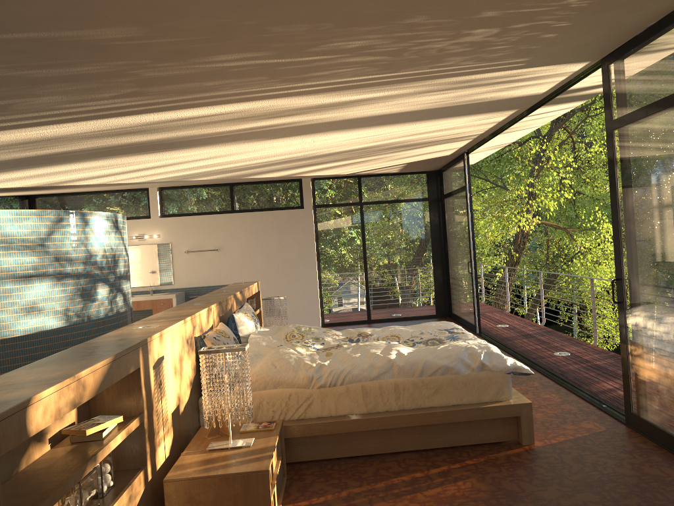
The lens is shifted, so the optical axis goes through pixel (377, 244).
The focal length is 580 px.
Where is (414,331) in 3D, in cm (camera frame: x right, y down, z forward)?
(30, 71, 475)

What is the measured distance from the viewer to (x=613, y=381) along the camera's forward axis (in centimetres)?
503

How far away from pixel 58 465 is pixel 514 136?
6.53m

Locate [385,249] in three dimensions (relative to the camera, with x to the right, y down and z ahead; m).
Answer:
(0.13, 0.09, 9.76)

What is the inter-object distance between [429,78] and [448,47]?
0.53 m

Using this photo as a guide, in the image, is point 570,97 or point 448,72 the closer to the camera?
point 448,72

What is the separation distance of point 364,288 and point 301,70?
723cm

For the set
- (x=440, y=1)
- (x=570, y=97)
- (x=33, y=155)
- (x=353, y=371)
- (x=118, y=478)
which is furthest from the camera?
(x=570, y=97)

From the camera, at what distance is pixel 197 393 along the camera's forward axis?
12.0 feet

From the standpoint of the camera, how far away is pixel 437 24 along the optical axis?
2466mm

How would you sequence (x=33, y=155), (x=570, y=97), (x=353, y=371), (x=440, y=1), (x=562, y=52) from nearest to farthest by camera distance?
(x=440, y=1) < (x=33, y=155) < (x=562, y=52) < (x=353, y=371) < (x=570, y=97)

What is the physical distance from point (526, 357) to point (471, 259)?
2.02m

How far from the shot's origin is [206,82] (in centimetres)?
253

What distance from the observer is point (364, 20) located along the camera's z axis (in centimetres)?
222

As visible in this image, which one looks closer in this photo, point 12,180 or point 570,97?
point 12,180

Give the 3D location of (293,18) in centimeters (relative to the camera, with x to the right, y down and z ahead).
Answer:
(-30, -80, 206)

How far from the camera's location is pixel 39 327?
153 inches

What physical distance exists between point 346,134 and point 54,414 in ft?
10.3

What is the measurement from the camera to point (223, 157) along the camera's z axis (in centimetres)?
433

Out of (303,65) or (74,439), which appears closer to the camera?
(74,439)

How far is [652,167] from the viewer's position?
342cm

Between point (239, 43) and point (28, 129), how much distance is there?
1.17 metres

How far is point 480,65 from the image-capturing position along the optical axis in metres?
3.34
